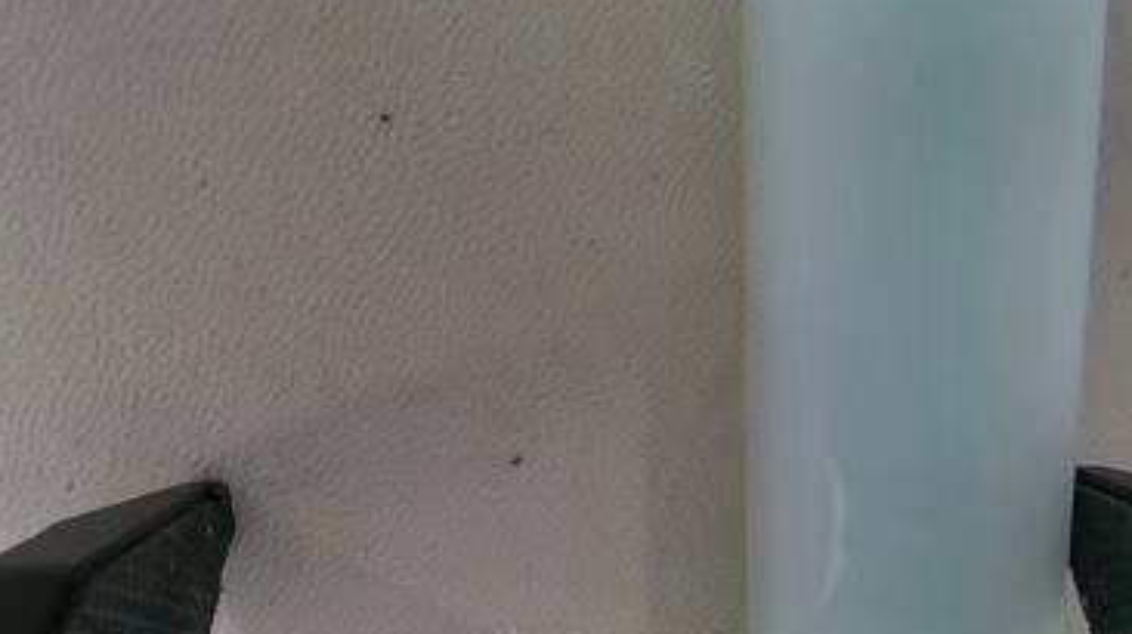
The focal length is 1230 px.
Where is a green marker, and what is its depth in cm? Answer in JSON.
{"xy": [929, 592], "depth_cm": 9.1}
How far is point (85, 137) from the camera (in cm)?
8.6
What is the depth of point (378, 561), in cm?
10.0
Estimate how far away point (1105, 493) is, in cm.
8.7
